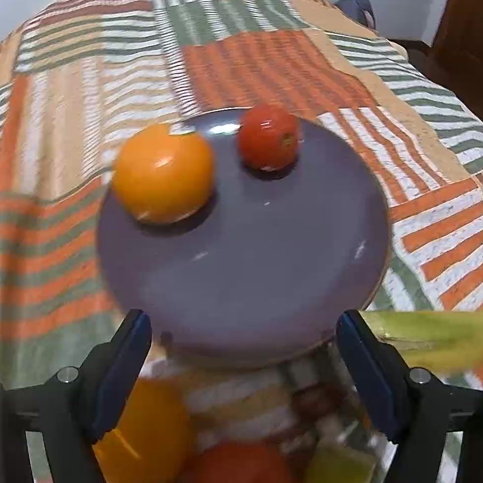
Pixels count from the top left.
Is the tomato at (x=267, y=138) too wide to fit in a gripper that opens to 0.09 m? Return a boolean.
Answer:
False
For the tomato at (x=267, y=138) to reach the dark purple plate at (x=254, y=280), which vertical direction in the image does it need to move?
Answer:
Down.
